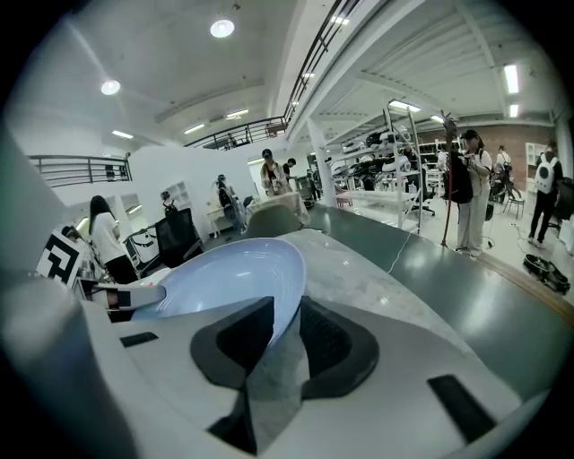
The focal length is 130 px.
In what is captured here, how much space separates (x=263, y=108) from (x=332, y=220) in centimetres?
752.1

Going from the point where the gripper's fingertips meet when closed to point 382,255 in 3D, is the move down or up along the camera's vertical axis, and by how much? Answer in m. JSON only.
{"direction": "down", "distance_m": 0.197}

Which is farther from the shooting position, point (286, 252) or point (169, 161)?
point (169, 161)

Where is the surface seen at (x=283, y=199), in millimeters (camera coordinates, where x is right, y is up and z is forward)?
(-52, 402, 1672)

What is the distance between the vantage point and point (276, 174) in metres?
2.148

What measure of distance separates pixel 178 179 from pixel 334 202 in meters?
4.300

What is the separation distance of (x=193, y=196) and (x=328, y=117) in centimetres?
433.1

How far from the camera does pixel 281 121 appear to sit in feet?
15.327

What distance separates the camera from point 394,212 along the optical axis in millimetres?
2325

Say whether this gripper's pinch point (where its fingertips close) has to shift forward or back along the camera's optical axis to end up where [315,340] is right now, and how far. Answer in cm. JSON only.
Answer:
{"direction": "back", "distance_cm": 3.0}

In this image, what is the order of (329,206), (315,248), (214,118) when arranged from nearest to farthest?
(315,248) → (329,206) → (214,118)

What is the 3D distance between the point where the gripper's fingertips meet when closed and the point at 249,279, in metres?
0.080

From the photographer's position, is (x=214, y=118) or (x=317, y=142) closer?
(x=317, y=142)

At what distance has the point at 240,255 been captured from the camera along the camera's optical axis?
0.196 meters

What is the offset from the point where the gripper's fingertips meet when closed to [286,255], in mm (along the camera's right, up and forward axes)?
(5, 24, 54)

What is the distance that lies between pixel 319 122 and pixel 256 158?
3.004 m

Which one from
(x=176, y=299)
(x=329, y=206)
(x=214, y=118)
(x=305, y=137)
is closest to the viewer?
(x=176, y=299)

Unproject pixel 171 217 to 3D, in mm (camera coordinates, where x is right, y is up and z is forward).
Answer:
(-1145, 139, 1094)

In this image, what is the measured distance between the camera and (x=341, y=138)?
2.239 metres

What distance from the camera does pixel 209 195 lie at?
346.2 cm

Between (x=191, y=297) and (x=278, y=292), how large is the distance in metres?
0.126

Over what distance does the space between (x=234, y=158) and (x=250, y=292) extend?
4229 millimetres

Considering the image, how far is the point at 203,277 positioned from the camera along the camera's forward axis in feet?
0.580

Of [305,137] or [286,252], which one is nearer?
[286,252]

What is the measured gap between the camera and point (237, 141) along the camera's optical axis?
4.719 meters

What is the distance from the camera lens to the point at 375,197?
6.597ft

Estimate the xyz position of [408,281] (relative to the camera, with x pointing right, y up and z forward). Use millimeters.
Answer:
(939, -387, 816)
